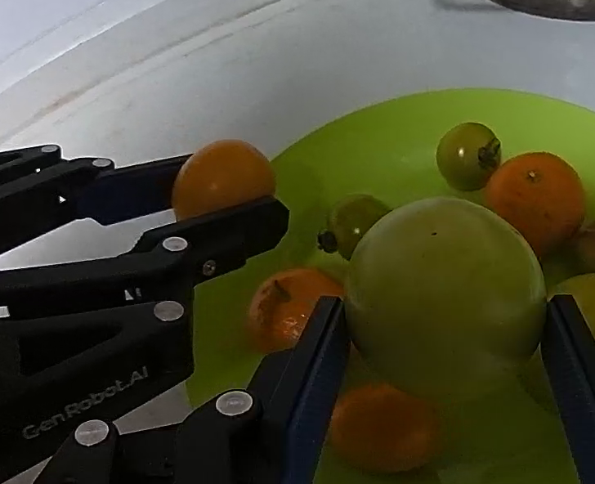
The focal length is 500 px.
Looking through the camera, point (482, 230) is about 10.2 cm away.
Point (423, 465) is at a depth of 15.6 cm.
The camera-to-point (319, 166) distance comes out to 24.4 cm.
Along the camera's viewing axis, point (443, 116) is 23.7 cm out.
